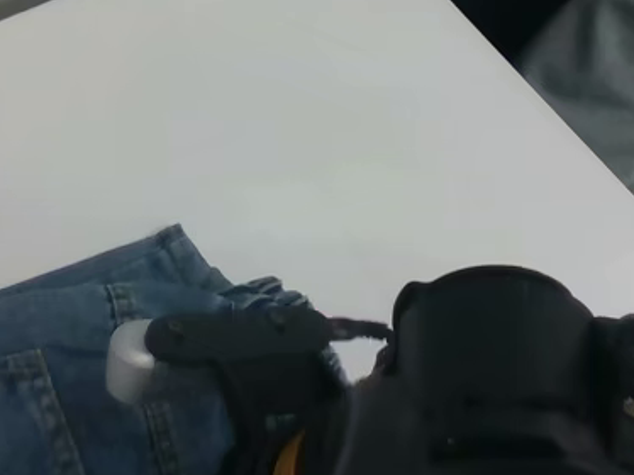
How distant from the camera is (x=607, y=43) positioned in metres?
0.916

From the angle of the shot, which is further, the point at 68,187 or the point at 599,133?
the point at 599,133

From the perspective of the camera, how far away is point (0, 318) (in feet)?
1.562

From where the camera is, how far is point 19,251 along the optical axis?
511 mm

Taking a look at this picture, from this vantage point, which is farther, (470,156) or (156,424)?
(470,156)

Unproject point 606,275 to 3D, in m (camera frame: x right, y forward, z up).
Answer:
(0.186, 0.676, -0.024)

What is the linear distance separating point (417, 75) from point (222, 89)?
152 mm

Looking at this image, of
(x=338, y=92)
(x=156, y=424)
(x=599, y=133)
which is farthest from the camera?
(x=599, y=133)

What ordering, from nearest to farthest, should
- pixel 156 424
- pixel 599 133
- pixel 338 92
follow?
pixel 156 424, pixel 338 92, pixel 599 133

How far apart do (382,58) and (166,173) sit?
0.661 feet

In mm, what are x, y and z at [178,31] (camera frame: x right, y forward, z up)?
(-86, 639, 128)

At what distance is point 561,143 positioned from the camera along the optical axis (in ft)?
2.406

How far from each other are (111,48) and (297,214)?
14.8 centimetres

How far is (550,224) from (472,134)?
7.9cm

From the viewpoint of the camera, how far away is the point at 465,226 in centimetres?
64.8

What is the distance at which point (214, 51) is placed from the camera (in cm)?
64.2

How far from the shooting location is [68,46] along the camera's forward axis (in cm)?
59.5

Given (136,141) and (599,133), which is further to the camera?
(599,133)

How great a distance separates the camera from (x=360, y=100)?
0.673 meters

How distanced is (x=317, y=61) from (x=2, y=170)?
0.232m

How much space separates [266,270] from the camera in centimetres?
56.6

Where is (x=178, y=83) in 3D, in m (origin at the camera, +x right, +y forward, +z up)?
(-0.082, 0.615, 0.092)

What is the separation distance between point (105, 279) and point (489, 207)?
0.266 m
